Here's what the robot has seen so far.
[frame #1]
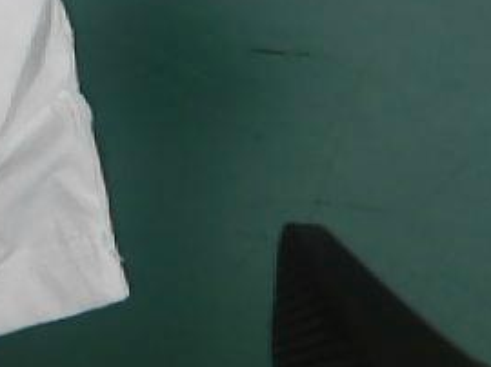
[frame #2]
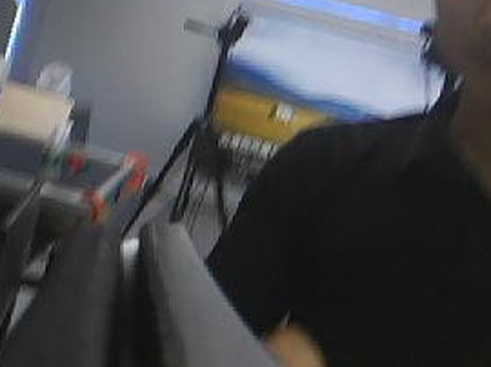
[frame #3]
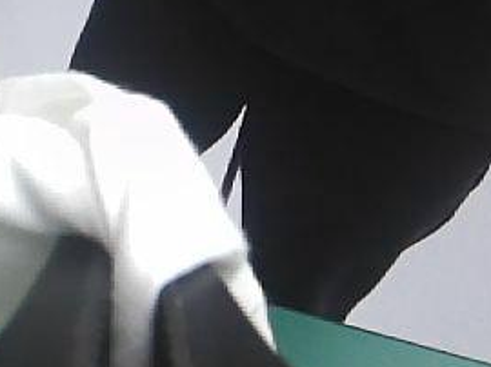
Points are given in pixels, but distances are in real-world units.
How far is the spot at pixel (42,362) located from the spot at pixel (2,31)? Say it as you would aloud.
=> Sixty-four inches
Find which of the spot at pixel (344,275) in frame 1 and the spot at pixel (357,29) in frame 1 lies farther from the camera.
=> The spot at pixel (357,29) in frame 1
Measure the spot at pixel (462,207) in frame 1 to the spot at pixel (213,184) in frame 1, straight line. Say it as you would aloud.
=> Three inches
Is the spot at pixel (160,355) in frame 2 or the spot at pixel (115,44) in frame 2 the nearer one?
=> The spot at pixel (160,355) in frame 2
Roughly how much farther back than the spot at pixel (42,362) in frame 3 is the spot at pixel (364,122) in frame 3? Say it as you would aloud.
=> Twenty inches
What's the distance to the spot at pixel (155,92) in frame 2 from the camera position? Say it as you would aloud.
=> One hundred sixty inches
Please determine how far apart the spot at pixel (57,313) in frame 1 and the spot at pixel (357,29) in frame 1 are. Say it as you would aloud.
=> Five inches
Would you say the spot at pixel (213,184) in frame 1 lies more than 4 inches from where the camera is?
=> Yes
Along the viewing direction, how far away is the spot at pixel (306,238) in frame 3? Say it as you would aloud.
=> Twenty-seven inches
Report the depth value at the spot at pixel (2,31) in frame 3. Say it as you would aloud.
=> Sixty-three inches
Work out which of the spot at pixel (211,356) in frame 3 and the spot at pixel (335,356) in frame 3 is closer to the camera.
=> The spot at pixel (211,356) in frame 3
